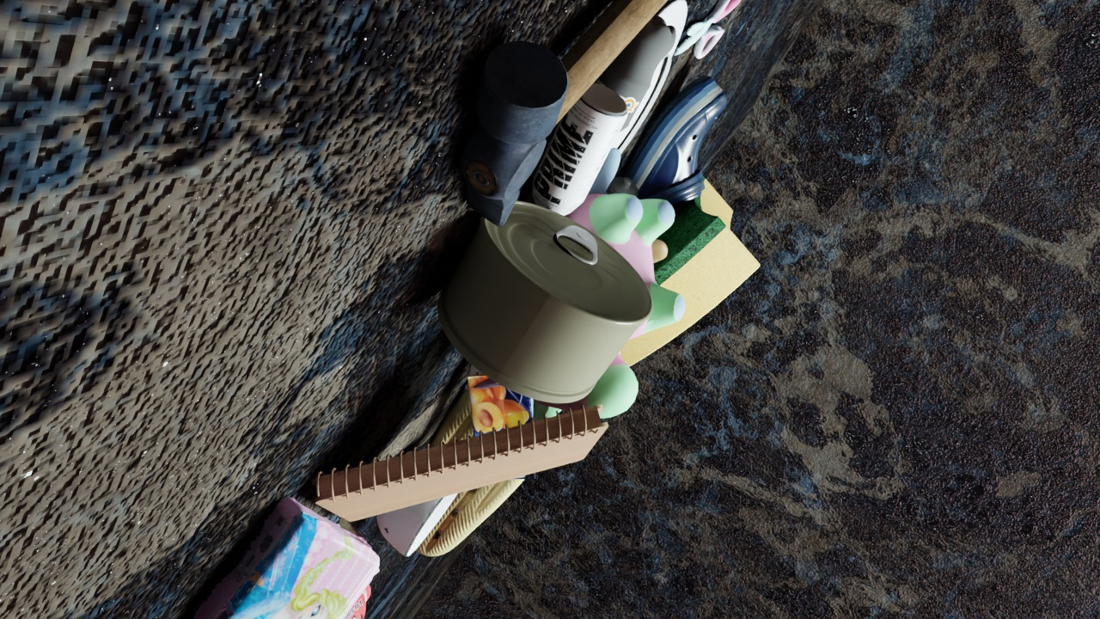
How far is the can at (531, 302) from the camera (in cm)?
53.1
